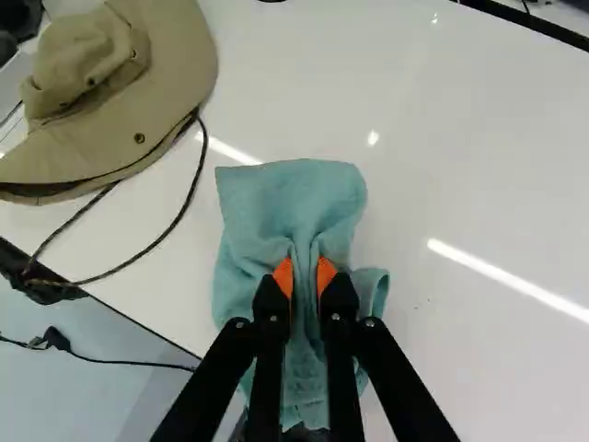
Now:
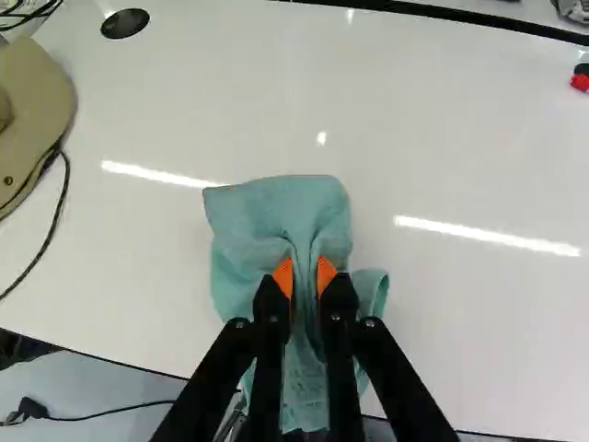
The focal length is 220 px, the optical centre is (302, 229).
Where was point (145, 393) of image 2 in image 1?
[163, 356]
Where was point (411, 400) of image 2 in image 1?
on the gripper
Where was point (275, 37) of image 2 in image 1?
[446, 41]
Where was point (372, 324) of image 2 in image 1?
on the gripper
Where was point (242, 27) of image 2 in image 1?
[408, 20]
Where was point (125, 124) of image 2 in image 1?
[272, 105]
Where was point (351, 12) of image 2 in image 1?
[530, 34]
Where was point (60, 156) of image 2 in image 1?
[197, 123]
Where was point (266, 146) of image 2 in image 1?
[431, 170]
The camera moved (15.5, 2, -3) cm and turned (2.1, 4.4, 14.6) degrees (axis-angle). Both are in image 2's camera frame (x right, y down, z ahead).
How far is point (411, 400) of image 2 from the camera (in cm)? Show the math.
In image 1: it moves with the camera, so can't triangulate
Depth by eye ≈ 8.6 cm
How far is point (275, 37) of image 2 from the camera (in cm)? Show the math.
In image 1: (446, 41)
Lens distortion: small
With the camera's turn undone = (446, 41) rotated by (-2.1, -4.4, -14.6) degrees = (373, 35)
Shift in x = 373 - 275 = 98 px
Pixels from centre = 373 - 302 = 71 px
Depth = (focal length * move right - pixels from centre * move ahead) / shift = (220 * 15.5 - 71 * (-3)) / 98 = (3410 - (-213)) / 98 = 3623 / 98 = 37.0 cm
